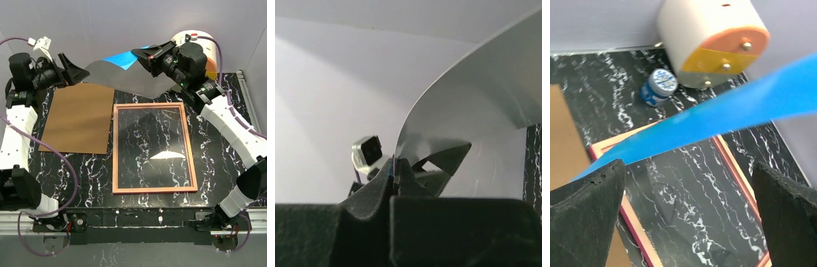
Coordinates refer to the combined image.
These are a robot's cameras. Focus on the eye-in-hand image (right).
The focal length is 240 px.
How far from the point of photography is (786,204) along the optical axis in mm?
95

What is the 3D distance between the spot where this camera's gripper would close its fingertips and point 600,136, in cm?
38.6

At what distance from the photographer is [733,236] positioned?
1.868 feet

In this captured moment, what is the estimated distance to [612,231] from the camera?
128mm

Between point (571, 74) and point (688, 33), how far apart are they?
267 millimetres

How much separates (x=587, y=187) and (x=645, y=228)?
0.403m

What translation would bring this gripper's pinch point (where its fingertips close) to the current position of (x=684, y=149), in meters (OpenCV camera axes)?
(0.000, 0.022, 0.449)

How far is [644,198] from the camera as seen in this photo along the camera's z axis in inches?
19.29

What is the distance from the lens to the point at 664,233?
481mm

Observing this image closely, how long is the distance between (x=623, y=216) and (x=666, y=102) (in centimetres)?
30.6

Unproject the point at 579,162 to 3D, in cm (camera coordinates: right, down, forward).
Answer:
(-19.1, 5.4, 45.0)

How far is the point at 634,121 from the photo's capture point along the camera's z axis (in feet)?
1.820

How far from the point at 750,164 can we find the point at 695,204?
244 mm

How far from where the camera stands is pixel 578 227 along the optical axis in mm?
90

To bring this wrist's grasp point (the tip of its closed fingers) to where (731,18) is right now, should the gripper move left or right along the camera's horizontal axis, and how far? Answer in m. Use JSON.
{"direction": "right", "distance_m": 0.096}

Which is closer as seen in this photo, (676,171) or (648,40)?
(676,171)

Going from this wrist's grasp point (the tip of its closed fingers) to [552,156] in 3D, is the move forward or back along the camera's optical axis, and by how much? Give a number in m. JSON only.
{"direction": "forward", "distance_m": 0.280}

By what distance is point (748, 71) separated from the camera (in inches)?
36.90

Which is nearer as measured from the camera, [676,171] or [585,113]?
[585,113]

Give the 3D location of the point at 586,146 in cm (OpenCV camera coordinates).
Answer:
(-18.8, 2.5, 47.2)

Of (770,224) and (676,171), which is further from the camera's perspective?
(676,171)

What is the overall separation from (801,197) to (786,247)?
24mm

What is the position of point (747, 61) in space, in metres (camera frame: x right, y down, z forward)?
(0.173, -0.193, 0.639)

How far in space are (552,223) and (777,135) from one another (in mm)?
876

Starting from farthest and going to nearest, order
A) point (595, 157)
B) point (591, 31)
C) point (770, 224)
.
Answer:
point (591, 31) → point (595, 157) → point (770, 224)

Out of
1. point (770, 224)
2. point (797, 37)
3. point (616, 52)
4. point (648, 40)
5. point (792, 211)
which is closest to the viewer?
point (792, 211)

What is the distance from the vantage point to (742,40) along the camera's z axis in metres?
0.538
